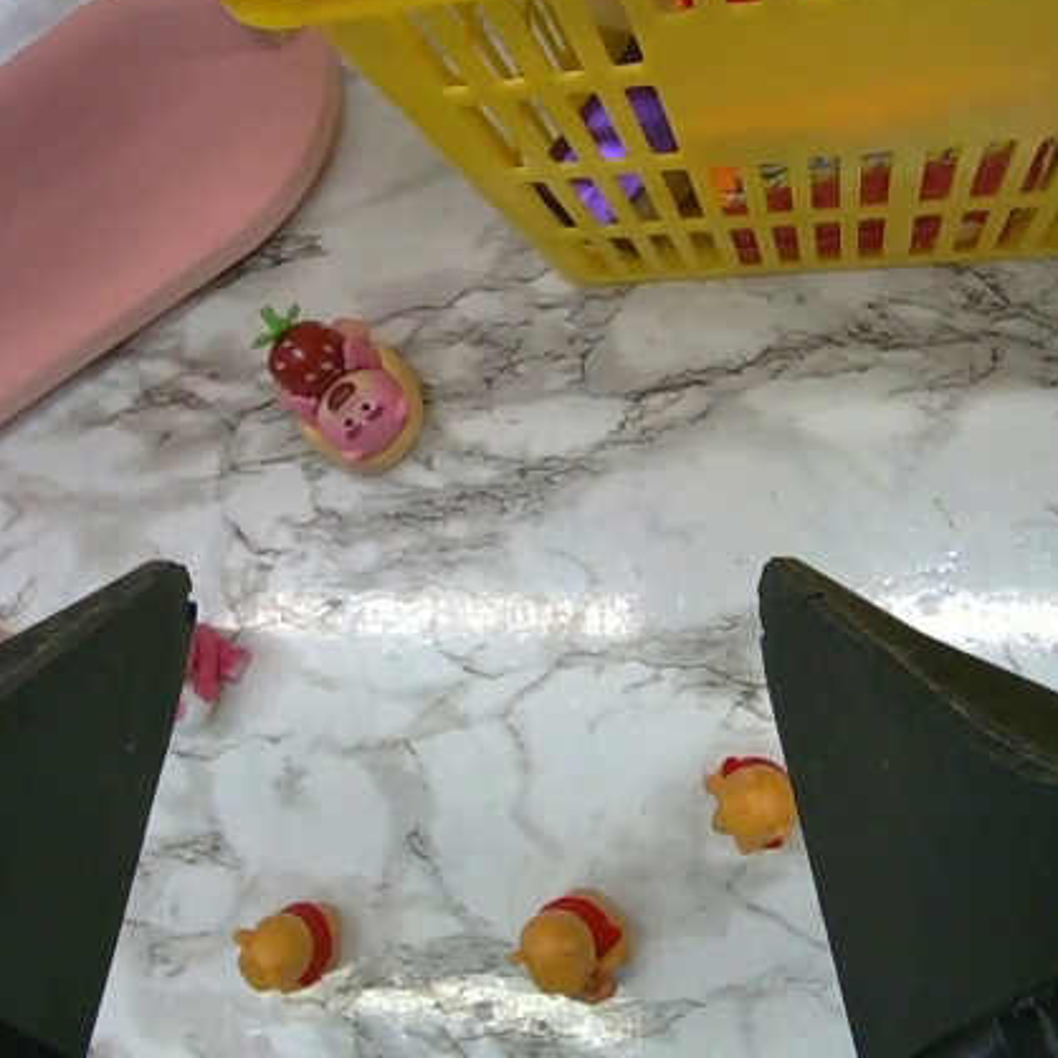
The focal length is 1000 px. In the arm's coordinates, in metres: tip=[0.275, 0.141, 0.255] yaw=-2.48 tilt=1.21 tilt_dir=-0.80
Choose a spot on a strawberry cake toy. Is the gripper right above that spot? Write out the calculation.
Strawberry cake toy: pixel (355, 398)
Going straight down, the gripper lands at: (686, 704)
Offset right in the picture ≈ -0.117 m
Offset up in the picture ≈ 0.120 m
Picture right, in the arm's axes = (cos(yaw), sin(yaw)) = (cos(-2.48), sin(-2.48)) = (-0.789, -0.614)
Picture up, in the arm's axes = (-sin(yaw), cos(yaw)) = (0.614, -0.789)
Move = offset right × picture right + offset up × picture up = -0.117 × (-0.789, -0.614) + 0.120 × (0.614, -0.789) = (0.166, -0.023) m
New position = tip + move = (0.275, 0.141) + (0.166, -0.023) = (0.441, 0.118) m
Length of the move = √(0.166² + (-0.023)²) = 0.168 m
Lined up (within 0.02 m)? 0.168 ≥ 0.02, so no
